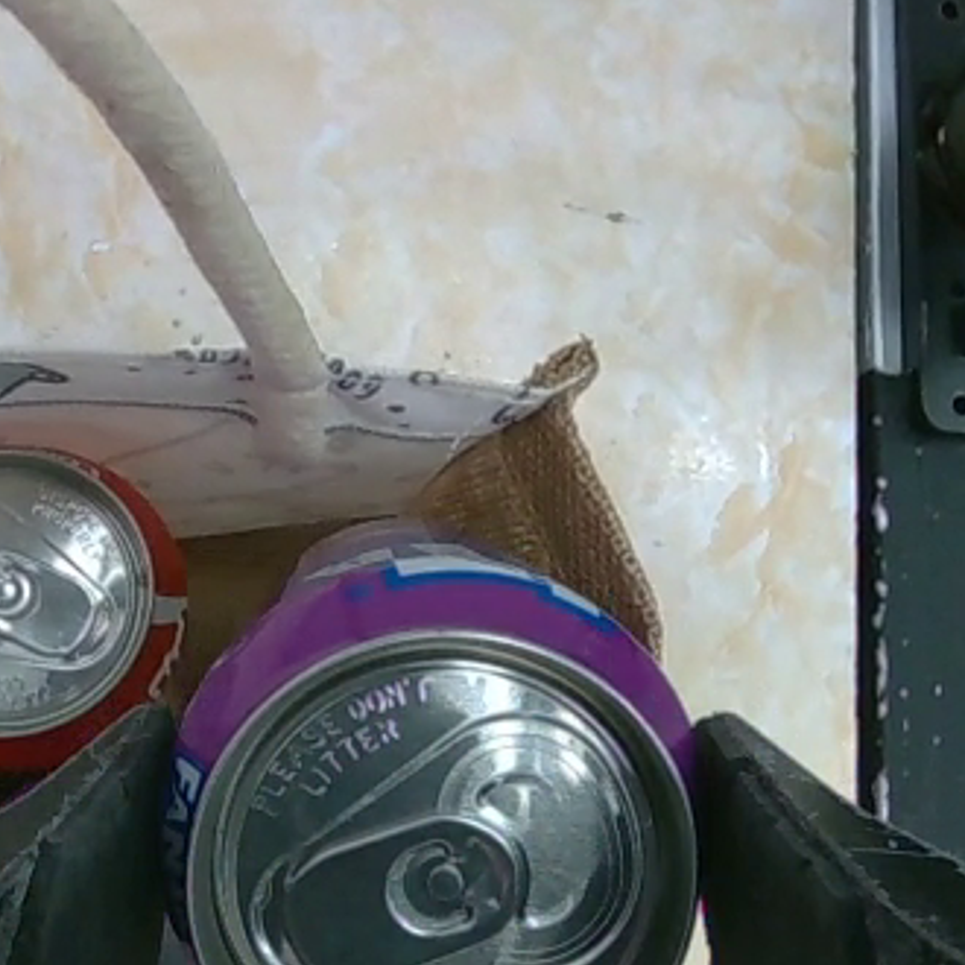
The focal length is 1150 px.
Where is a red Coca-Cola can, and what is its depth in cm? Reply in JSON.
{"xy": [16, 580], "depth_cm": 21.1}
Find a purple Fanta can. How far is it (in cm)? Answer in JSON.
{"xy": [431, 829], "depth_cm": 11.6}
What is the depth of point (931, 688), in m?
0.373
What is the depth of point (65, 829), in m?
0.104
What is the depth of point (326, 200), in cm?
35.3
